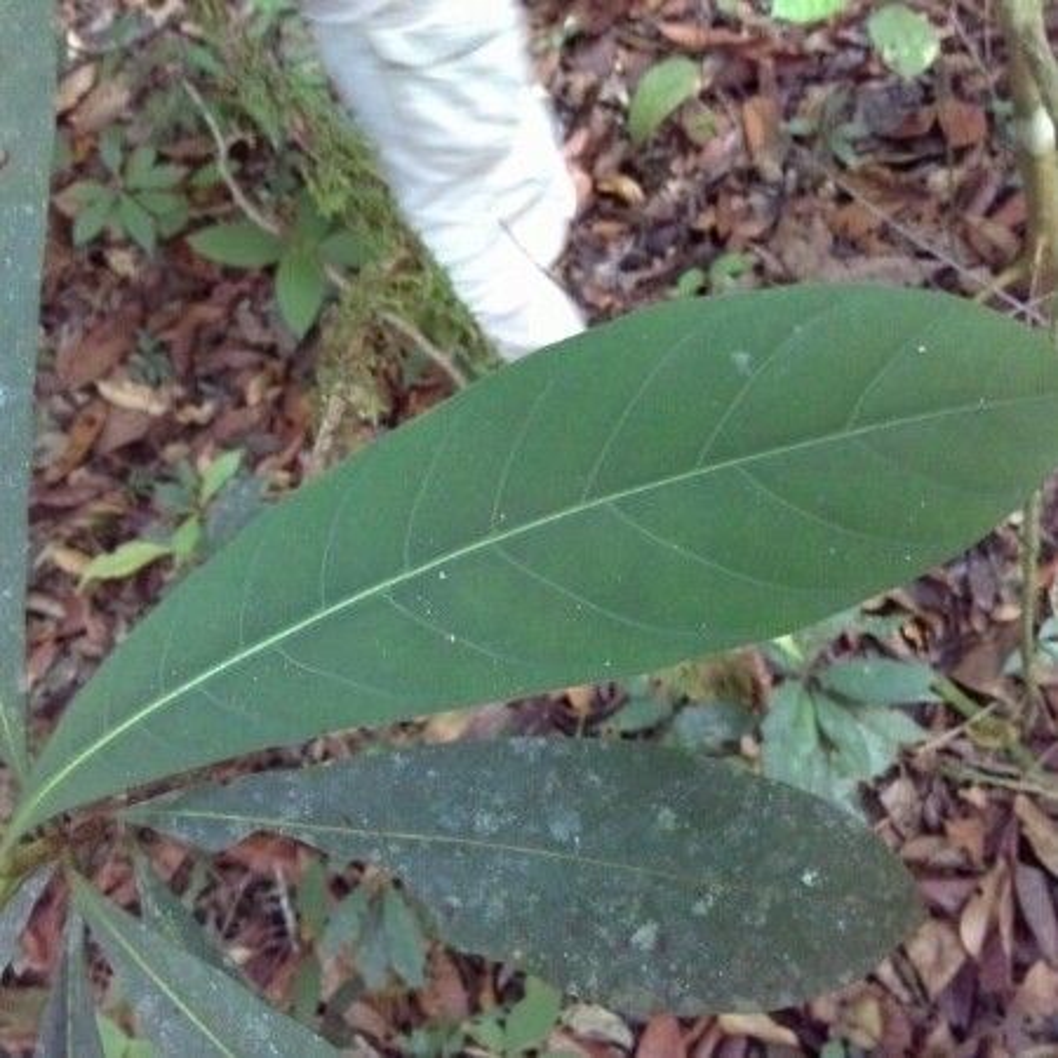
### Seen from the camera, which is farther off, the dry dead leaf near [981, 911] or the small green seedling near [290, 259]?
small green seedling

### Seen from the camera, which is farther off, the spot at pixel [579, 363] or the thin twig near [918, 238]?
thin twig near [918, 238]

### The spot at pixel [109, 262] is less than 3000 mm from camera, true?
yes

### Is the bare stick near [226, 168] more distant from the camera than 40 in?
yes

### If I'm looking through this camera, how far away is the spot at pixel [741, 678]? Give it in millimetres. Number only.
1918

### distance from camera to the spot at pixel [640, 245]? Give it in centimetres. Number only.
222.9

